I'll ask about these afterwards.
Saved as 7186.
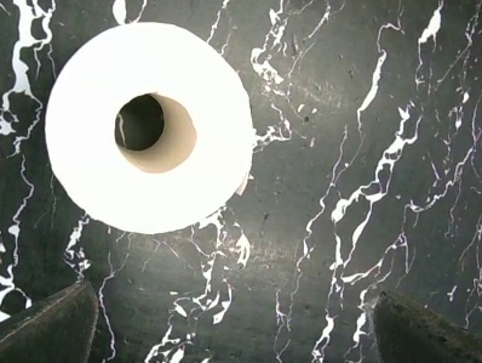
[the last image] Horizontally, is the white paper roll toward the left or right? left
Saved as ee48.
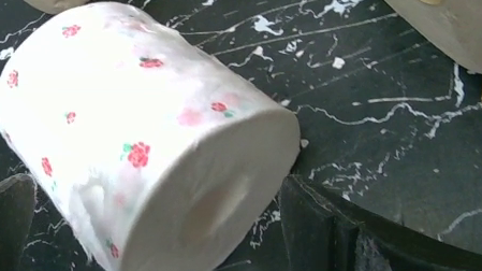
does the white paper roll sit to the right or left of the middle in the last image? left
